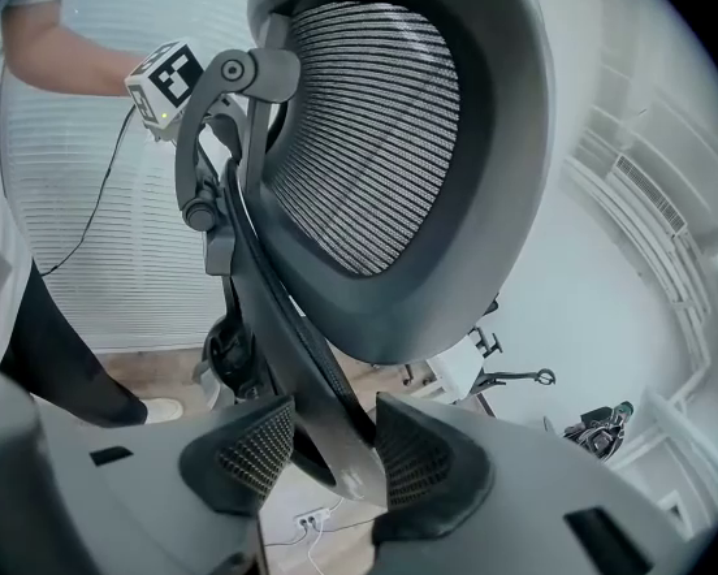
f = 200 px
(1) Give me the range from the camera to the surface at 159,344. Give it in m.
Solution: 0.78 meters.
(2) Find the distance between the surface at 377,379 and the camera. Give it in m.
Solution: 1.55 meters.
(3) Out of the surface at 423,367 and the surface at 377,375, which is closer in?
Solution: The surface at 377,375.
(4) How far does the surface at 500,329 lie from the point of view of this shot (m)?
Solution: 2.17 meters.
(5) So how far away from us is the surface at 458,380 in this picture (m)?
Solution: 0.74 meters.
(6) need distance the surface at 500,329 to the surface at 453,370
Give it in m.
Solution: 1.96 meters.
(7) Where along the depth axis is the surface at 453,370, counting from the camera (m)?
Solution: 0.77 meters.
